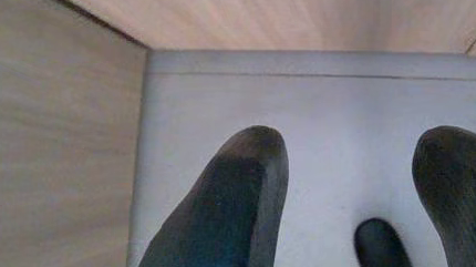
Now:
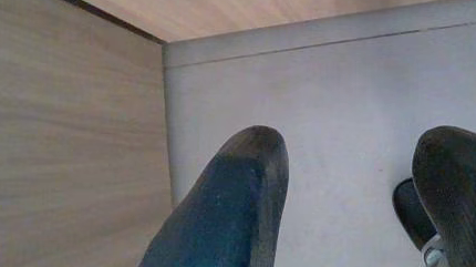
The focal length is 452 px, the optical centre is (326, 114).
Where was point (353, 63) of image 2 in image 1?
[332, 98]
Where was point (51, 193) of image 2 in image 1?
[5, 191]
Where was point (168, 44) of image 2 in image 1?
[153, 51]
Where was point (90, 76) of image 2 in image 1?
[66, 77]
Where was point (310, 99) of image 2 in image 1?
[285, 126]
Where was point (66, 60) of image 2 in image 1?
[45, 59]
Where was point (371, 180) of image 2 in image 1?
[332, 215]
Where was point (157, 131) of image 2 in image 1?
[128, 135]
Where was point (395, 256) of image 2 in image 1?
out of view
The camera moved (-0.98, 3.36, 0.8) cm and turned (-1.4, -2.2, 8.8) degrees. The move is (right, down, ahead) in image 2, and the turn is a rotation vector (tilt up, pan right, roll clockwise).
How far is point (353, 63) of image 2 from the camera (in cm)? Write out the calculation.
Match in image 1: (332, 98)
Lens distortion: small
Corrected for the turn = (332, 98) rotated by (1.4, 2.2, -8.8) degrees = (346, 85)
Parallax in y = 85 − 63 = 22 px
Pixels from centre = 85 − 114 = -29 px
Depth = (focal length × move down − pixels from centre × move ahead) ÷ parallax = (452 × 3.36 − (-29) × 0.8) ÷ 22 = (1518.72 − (-23.2)) ÷ 22 = 1541.92 ÷ 22 = 70.1 cm
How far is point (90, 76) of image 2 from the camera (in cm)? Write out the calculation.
Match in image 1: (66, 77)
Lens distortion: small
Corrected for the turn = (66, 77) rotated by (1.4, 2.2, -8.8) degrees = (85, 105)
Parallax in y = 105 − 76 = 29 px
Pixels from centre = 105 − 114 = -9 px
Depth = (focal length × move down − pixels from centre × move ahead) ÷ parallax = (452 × 3.36 − (-9) × 0.8) ÷ 29 = (1518.72 − (-7.2)) ÷ 29 = 1525.92 ÷ 29 = 52.6 cm
